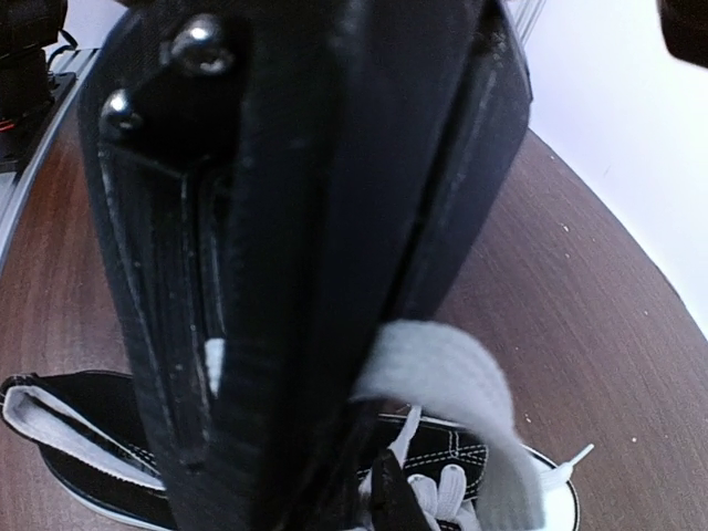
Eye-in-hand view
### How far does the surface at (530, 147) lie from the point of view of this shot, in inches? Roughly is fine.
21 in.

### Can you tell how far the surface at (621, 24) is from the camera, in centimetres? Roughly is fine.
42 cm.

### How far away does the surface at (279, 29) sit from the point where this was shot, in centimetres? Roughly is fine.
2 cm.

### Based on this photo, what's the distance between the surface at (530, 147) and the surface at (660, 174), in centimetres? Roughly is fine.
22 cm.

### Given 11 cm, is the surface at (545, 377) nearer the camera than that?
No.

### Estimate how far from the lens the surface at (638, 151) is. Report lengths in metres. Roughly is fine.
0.45 m.

